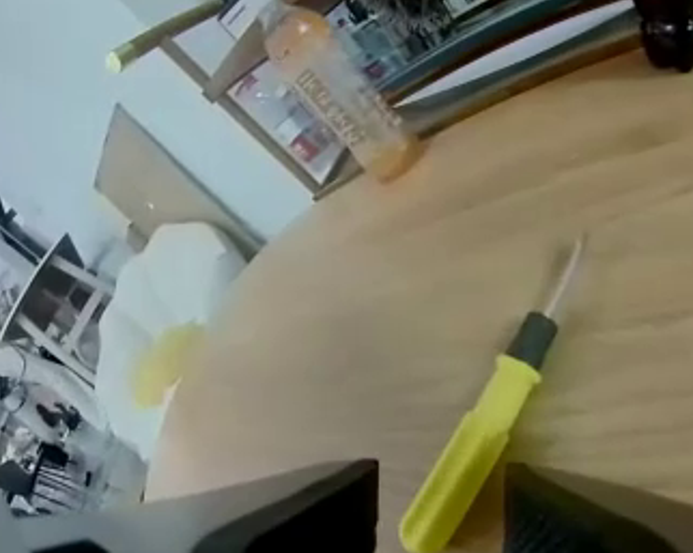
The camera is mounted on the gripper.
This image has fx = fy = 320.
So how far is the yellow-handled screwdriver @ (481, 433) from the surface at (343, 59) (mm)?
317 millimetres

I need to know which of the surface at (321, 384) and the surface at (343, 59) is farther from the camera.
the surface at (343, 59)

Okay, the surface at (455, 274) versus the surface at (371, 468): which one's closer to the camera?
the surface at (371, 468)

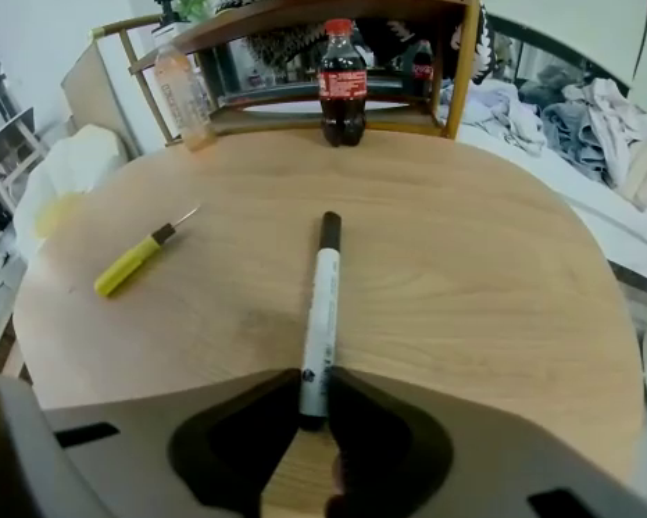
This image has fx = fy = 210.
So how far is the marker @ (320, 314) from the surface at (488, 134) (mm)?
761 millimetres

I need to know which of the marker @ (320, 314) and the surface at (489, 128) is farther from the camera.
the surface at (489, 128)

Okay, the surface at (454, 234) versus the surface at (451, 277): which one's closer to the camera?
the surface at (451, 277)

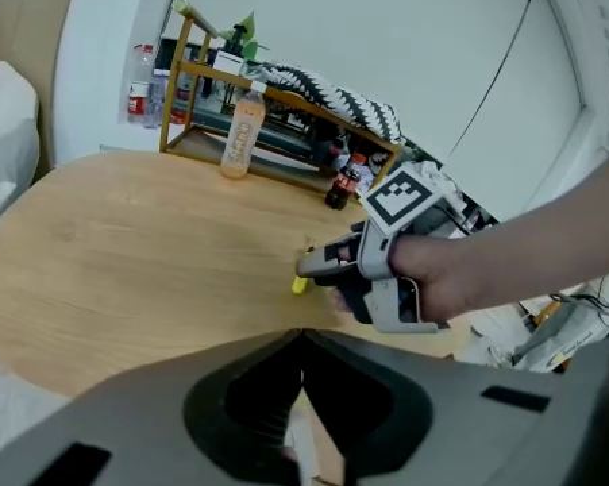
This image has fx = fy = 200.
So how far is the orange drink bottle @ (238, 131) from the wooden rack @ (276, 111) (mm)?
413 millimetres

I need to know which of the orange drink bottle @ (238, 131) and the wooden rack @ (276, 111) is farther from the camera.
the wooden rack

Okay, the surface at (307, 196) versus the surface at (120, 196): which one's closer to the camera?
the surface at (120, 196)

